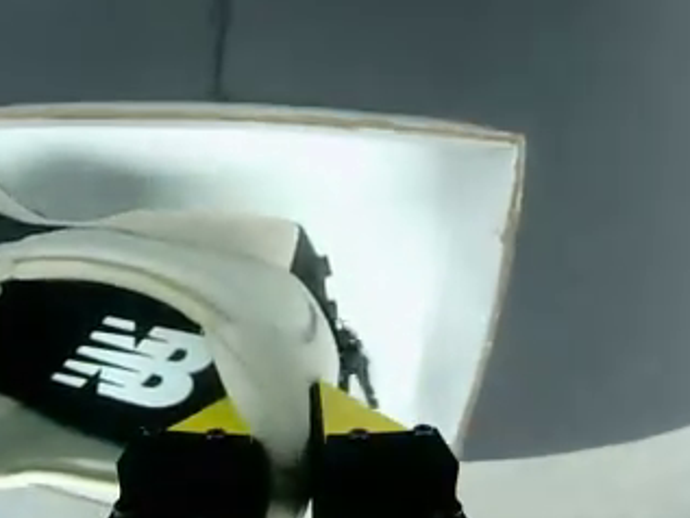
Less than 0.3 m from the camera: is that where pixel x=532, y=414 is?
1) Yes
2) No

2)

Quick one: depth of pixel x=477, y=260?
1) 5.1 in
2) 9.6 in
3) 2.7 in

2)

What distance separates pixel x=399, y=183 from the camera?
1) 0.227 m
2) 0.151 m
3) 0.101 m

1)

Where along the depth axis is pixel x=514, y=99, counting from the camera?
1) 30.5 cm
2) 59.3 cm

1)

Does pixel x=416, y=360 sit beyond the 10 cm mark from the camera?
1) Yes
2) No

1)

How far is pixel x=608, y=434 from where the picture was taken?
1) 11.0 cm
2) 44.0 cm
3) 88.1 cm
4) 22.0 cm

2)

